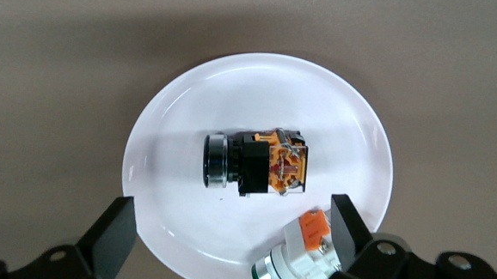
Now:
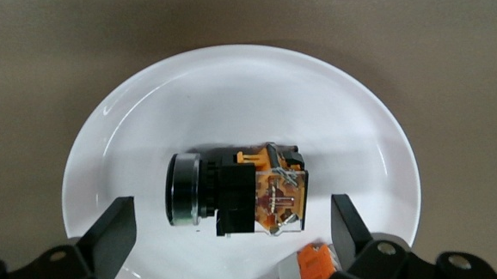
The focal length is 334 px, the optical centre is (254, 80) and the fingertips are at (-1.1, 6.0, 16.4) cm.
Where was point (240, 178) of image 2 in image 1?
[257, 151]
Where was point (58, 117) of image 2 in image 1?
[117, 108]
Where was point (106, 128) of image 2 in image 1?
[155, 117]
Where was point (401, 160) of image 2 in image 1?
[378, 142]
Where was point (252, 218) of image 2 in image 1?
[266, 182]
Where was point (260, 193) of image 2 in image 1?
[272, 162]
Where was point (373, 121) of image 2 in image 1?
[357, 112]
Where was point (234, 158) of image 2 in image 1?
[252, 138]
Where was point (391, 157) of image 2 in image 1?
[371, 139]
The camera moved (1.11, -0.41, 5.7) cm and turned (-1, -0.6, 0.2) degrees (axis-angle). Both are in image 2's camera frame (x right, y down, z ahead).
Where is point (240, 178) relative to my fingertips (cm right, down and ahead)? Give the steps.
Match in image 1: (257, 151)
Lens distortion: small
With the camera's turn undone = (257, 151) rotated by (1, 0.6, -0.2) degrees = (261, 145)
Disparity in y = 145 - 178 = -33 px
Pixels from centre = 145 - 80 = 65 px
Depth = (focal length * move down - pixels from centre * move ahead) / disparity = (334 * (-0.41) - 65 * 5.7) / (-33) = (-136.94 - 370.5) / (-33) = -507.44 / (-33) = 15.4 cm
Right of the camera = (x - centre x) * depth / focal length = (240 - 254) * 15.4 / 334 = -0.6 cm
Down from the camera = (y - centre y) * depth / focal length = (178 - 80) * 15.4 / 334 = 4.5 cm
Offset = (right, down, depth) - fingertips = (-0.6, 4.5, 15.4) - (-1.1, 6.0, 16.4) = (0.5, -1.5, -1.0) cm
Between the fingers? maybe
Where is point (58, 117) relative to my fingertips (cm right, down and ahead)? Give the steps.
Match in image 1: (117, 108)
Lens distortion: small
With the camera's turn undone = (117, 108) rotated by (1, 0.6, -0.2) degrees = (121, 103)
Disparity in x = 121 - 58 = 63 px
Pixels from centre = 121 - 254 = -133 px
Depth = (focal length * move right - pixels from centre * move ahead) / disparity = (334 * 1.11 - (-133) * 5.7) / 63 = (370.74 - (-758.1)) / 63 = 1128.84 / 63 = 17.9 cm
Right of the camera ~ -10.7 cm
Down from the camera ~ 2.0 cm
Offset = (right, down, depth) - fingertips = (-10.7, 2.0, 17.9) - (-1.1, 6.0, 16.4) = (-9.6, -4.0, 1.5) cm
Between the fingers? no
